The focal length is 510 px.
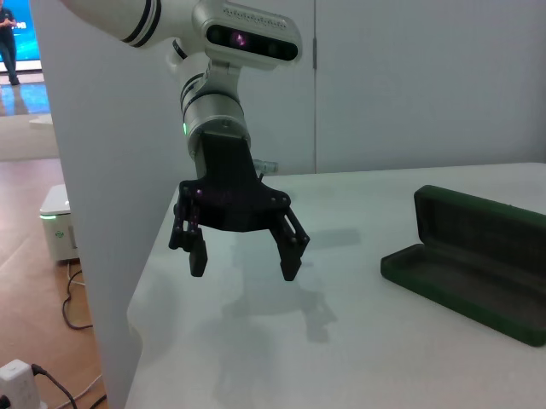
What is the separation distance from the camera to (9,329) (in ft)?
5.750

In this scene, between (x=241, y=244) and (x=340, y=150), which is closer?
(x=241, y=244)

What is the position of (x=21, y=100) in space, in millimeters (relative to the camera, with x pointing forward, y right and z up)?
(3955, -1950, 798)

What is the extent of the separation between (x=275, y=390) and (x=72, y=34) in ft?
1.823

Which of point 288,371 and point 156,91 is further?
point 156,91

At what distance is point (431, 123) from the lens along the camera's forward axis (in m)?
0.778

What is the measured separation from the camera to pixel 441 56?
0.738 metres

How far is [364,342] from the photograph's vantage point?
1.278 ft

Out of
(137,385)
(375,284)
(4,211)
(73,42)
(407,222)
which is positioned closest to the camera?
(137,385)

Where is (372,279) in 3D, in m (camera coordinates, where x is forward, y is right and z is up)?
(0.466, 0.084, -0.066)

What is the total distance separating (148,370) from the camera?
371 mm

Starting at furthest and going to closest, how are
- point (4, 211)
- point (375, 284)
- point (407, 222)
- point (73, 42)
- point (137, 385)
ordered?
point (4, 211)
point (73, 42)
point (407, 222)
point (375, 284)
point (137, 385)

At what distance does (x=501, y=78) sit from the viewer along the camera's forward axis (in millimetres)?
758

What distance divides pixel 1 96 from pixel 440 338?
436.4 centimetres

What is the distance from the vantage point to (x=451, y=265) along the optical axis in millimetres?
473

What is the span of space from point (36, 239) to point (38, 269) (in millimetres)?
306

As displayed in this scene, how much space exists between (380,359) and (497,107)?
0.541m

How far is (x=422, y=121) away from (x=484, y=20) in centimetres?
15.8

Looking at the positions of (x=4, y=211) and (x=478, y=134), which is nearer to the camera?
(x=478, y=134)

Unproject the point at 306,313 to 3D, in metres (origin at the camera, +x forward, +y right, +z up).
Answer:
(0.427, 0.023, -0.089)

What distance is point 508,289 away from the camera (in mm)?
434

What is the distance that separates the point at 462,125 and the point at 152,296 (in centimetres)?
54.4

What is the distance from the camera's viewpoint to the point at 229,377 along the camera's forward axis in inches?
14.24
